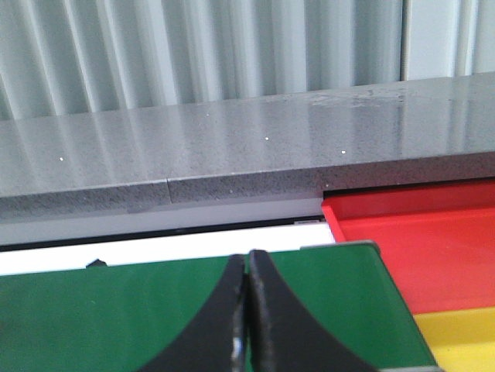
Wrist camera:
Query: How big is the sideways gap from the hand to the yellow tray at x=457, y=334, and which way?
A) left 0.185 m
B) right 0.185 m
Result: B)
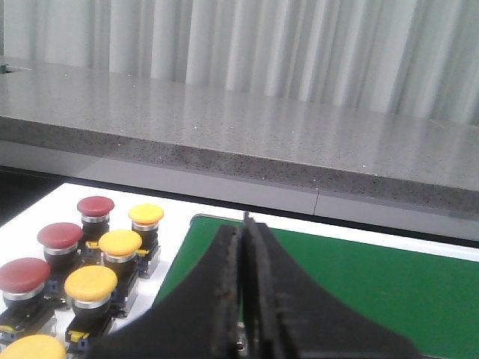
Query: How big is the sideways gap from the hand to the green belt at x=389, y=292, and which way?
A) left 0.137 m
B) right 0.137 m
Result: B)
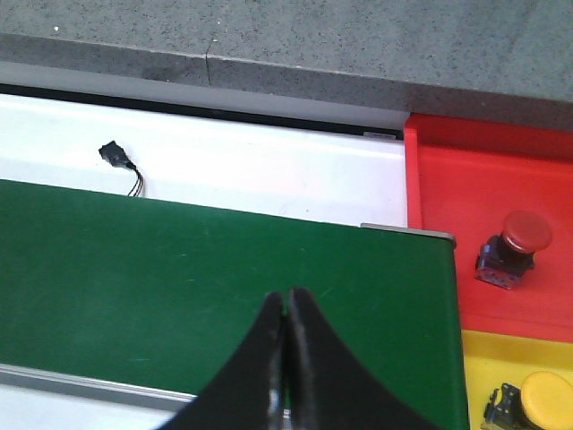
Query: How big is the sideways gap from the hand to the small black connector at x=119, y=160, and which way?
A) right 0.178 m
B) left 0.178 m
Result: B)
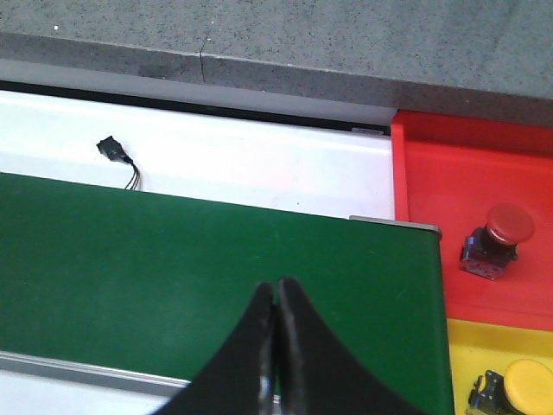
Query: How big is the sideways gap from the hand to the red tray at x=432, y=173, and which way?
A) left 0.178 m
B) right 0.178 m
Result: B)
